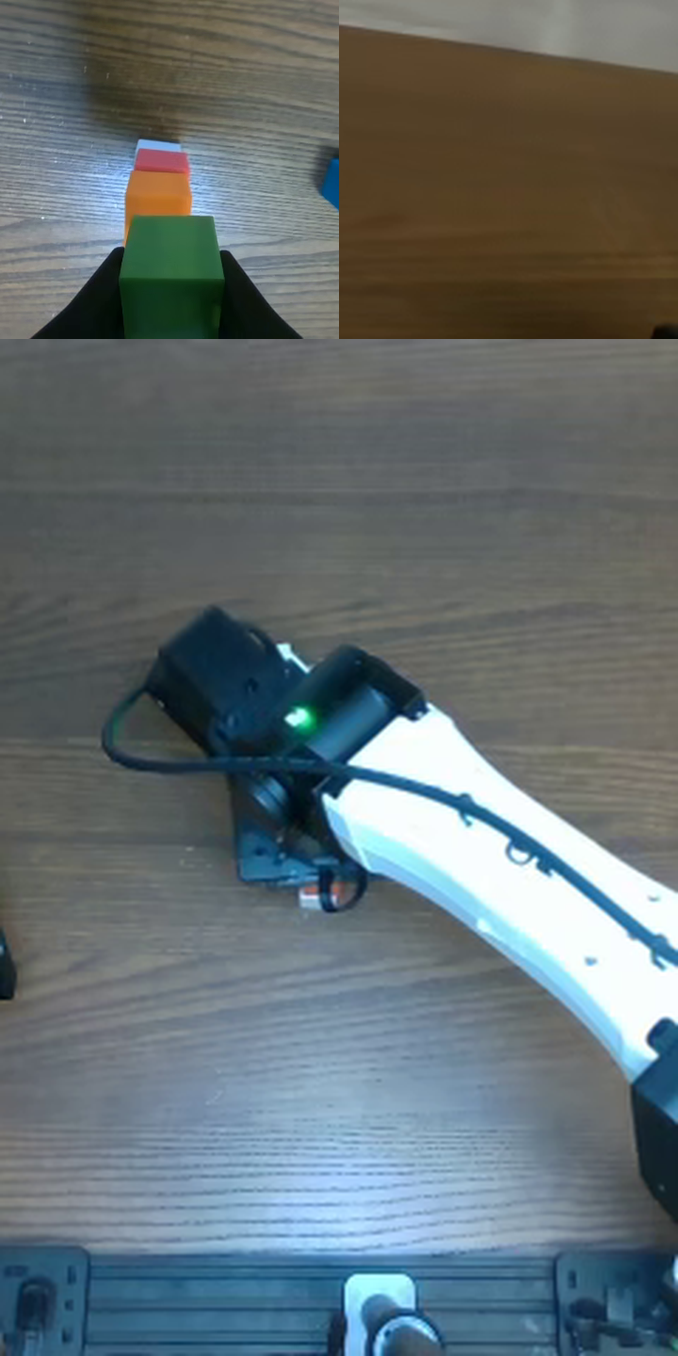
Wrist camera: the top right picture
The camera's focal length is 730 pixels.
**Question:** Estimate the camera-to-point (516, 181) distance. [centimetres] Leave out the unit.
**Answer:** 50.7

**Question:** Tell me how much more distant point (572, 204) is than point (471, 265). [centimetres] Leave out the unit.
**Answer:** 8.5

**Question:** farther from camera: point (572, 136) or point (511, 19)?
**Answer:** point (511, 19)

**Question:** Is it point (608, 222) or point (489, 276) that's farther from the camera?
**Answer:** point (608, 222)

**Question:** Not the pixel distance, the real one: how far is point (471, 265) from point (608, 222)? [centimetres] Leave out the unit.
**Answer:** 11.5

